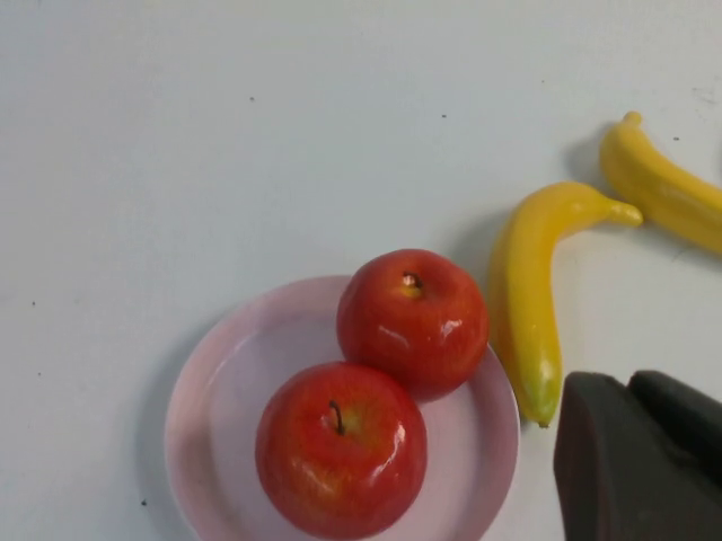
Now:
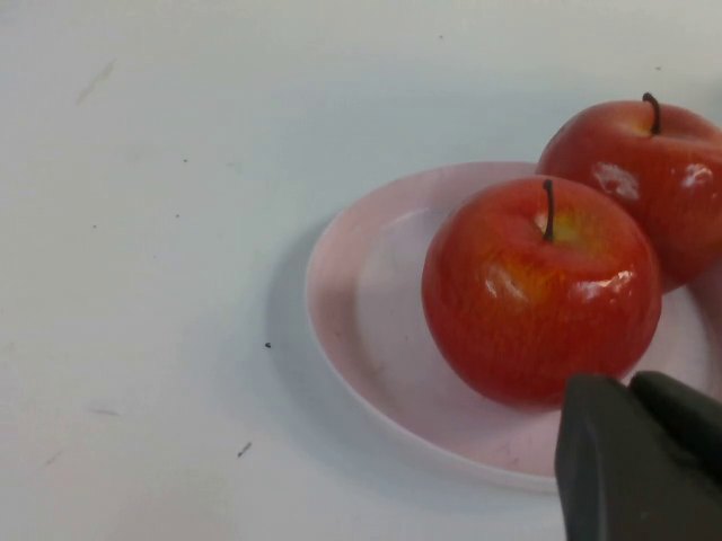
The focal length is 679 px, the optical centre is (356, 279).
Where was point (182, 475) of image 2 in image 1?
out of view
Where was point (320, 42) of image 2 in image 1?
[138, 118]
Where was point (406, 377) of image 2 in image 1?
[259, 509]
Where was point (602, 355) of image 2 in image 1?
[387, 517]
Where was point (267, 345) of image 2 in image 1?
[143, 503]
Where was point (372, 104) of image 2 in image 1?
[198, 198]
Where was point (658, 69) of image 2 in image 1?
[445, 117]
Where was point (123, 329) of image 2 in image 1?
[17, 508]
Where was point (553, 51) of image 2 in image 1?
[355, 105]
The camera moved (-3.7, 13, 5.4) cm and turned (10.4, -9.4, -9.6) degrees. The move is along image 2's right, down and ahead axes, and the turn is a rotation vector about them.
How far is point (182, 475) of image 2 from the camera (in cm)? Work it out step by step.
Match in image 1: out of view, so can't triangulate
Depth ≈ 23.7 cm
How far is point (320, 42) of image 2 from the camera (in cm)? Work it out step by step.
Match in image 1: (138, 118)
Lens distortion: small
With the camera's turn undone = (138, 118) rotated by (-10.4, 9.4, 9.6) degrees = (278, 224)
Disparity in y = 224 − 42 = 182 px
Pixels from centre = 224 − 279 = -55 px
Depth = (focal length × move down − pixels from centre × move ahead) ÷ disparity = (679 × 13 − (-55) × 5.4) ÷ 182 = (8827 − (-297)) ÷ 182 = 9124 ÷ 182 = 50.1 cm
